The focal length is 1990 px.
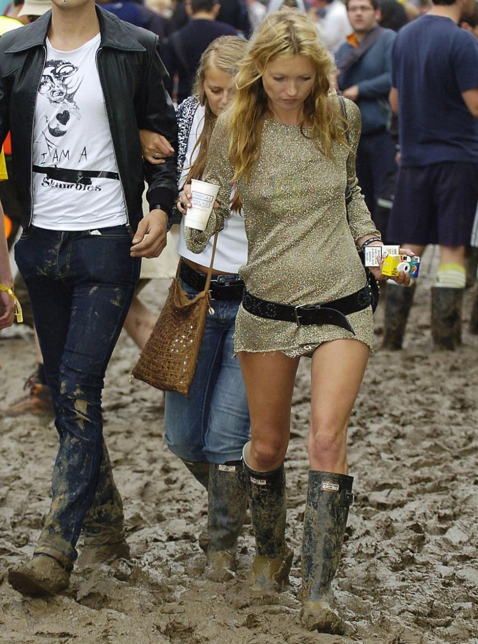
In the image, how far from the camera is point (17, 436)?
36.2ft

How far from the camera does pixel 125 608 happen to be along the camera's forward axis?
694cm

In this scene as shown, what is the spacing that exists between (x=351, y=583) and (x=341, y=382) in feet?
4.73

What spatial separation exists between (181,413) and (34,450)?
305 cm

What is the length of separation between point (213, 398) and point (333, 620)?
4.84ft

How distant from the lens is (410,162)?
13914 mm

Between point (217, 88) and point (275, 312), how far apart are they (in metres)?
1.29

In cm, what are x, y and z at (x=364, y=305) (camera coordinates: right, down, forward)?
(41, -6, 656)

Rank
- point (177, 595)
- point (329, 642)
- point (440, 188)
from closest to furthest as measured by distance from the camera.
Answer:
1. point (329, 642)
2. point (177, 595)
3. point (440, 188)

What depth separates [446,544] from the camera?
813 centimetres

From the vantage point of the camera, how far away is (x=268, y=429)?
677 centimetres

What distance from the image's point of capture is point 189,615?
6.76m

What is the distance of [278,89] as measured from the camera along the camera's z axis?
6.27 metres

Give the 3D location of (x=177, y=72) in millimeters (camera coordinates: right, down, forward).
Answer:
(-525, -2114, 16859)

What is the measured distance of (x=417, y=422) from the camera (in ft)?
37.5

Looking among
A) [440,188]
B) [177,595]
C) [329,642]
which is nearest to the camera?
[329,642]

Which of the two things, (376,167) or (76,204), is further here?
(376,167)

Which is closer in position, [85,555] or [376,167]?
[85,555]

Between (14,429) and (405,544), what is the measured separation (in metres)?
3.69

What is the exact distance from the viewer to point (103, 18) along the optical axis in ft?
24.1

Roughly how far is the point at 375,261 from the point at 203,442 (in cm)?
159

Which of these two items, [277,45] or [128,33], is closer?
[277,45]

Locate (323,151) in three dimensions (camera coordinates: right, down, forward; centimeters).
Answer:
(27, -55, 645)
